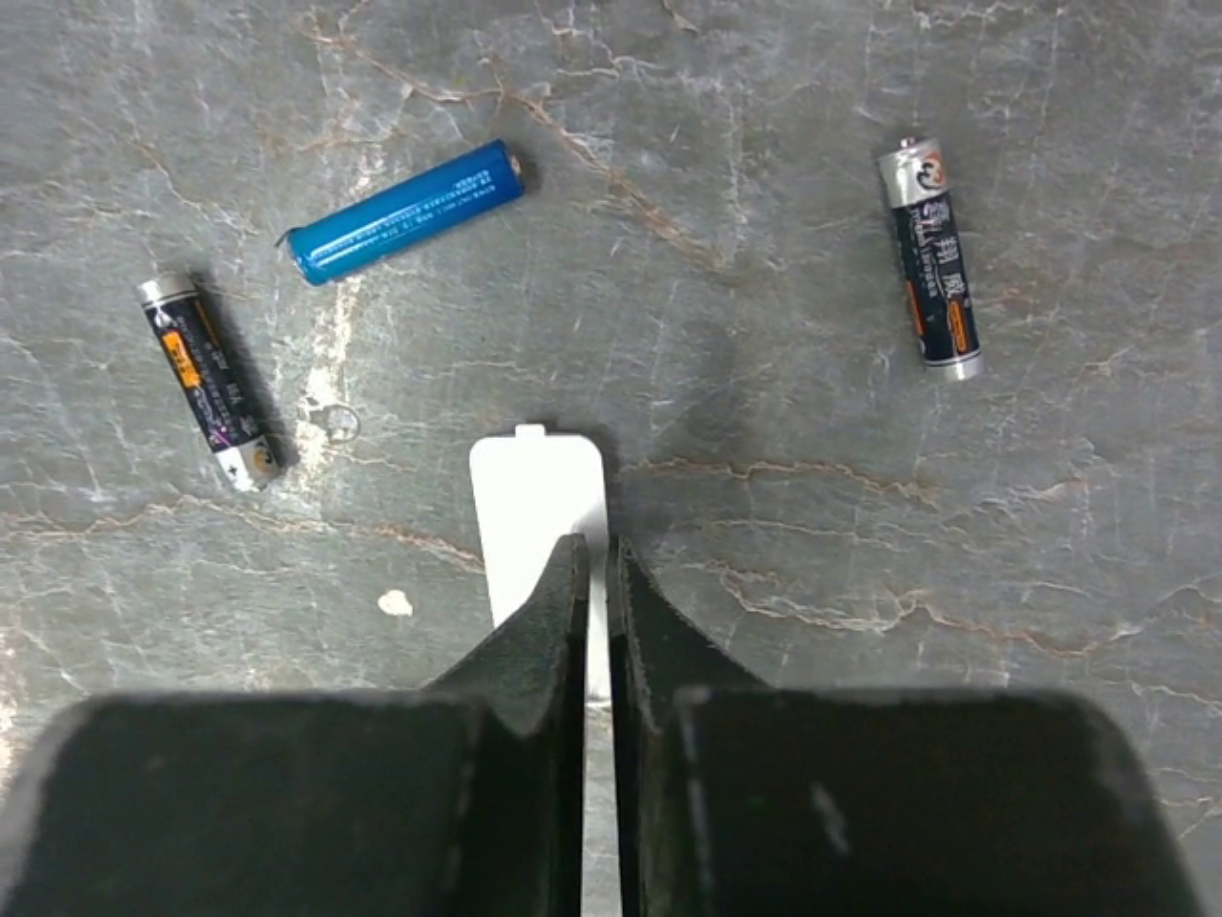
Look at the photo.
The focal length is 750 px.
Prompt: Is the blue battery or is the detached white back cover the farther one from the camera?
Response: the detached white back cover

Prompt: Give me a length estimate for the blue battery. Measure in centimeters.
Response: 4.2cm

